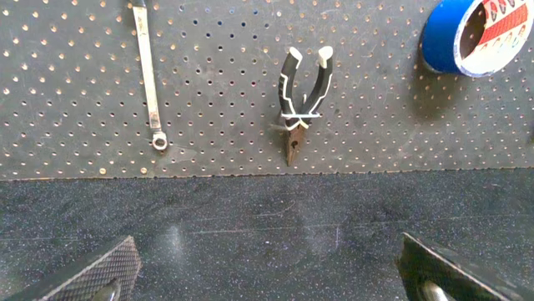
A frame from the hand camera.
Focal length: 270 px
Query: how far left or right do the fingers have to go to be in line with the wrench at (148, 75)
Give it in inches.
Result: 5.6 in left
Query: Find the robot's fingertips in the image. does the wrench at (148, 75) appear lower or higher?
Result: higher
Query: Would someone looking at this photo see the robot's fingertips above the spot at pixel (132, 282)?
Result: yes
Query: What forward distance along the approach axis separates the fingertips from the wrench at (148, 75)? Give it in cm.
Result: roughly 22.9 cm
